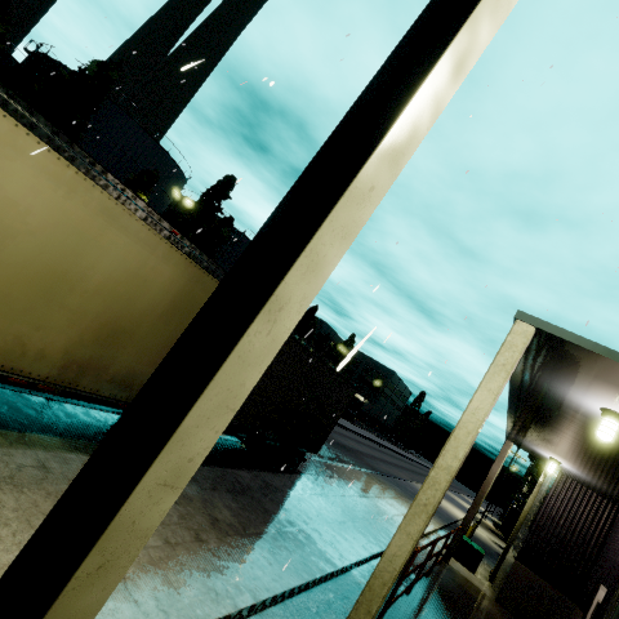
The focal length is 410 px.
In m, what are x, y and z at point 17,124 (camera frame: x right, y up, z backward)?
(-2.94, 1.88, -4.31)

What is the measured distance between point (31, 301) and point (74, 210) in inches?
47.8

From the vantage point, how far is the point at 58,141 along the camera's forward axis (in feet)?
15.2

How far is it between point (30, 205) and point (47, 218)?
22cm

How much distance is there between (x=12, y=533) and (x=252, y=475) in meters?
7.06

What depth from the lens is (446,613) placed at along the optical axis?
9819 mm

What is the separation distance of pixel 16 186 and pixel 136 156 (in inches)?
1656

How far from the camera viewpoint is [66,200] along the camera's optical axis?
498 cm

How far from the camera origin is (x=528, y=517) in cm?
1762

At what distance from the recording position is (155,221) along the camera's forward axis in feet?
19.5

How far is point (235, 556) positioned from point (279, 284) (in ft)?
23.0

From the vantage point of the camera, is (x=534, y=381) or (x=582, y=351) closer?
(x=582, y=351)

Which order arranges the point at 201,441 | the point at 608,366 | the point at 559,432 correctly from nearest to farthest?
the point at 201,441 < the point at 608,366 < the point at 559,432

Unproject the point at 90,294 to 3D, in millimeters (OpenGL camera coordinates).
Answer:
(-2915, 211, -5746)

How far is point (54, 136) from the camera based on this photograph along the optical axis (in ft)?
15.2

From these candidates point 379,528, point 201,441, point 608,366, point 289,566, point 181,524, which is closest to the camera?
point 201,441

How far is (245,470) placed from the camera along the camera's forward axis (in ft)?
36.6

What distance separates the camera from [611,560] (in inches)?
466

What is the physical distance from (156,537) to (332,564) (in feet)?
14.6

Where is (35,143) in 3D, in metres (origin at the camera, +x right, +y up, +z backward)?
(-2.88, 1.76, -4.50)

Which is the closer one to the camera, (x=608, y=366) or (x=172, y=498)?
(x=172, y=498)

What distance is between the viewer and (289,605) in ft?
22.5

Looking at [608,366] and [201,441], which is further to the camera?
[608,366]
